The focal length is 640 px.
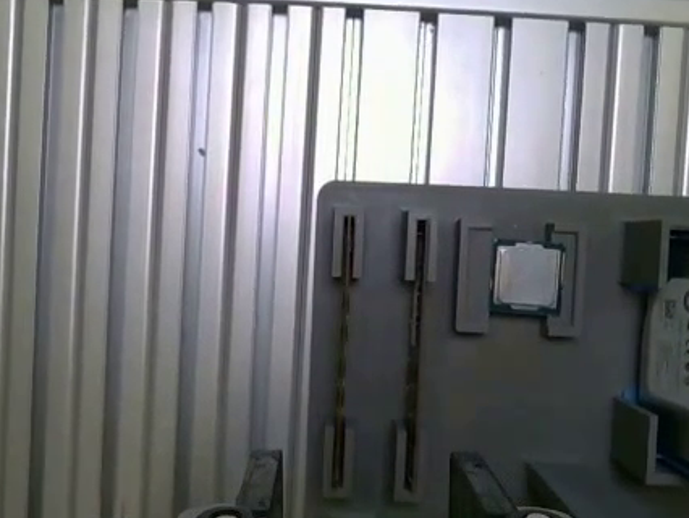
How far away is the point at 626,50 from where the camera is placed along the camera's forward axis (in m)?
0.342

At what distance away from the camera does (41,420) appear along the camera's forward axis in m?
0.337

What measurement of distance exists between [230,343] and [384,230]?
0.331 ft

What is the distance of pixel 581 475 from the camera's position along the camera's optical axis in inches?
12.85

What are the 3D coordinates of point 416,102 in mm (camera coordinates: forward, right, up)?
(340, 38, 82)

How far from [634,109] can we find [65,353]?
12.95 inches

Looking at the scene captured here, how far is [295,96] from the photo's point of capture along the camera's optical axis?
0.338 m

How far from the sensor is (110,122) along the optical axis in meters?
0.336

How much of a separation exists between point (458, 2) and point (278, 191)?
137 millimetres

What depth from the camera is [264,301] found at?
13.33 inches

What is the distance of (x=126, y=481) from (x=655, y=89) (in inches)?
13.80

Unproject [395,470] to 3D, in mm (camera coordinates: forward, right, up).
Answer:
(322, 26, -107)

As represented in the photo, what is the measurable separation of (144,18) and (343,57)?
10.8 centimetres

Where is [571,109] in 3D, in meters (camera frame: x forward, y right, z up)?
(0.342, 0.120, 0.079)

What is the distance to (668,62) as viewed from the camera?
34.2 cm

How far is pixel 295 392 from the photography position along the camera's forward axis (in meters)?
0.339

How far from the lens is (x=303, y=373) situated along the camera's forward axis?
1.113 ft

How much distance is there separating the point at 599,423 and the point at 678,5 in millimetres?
224
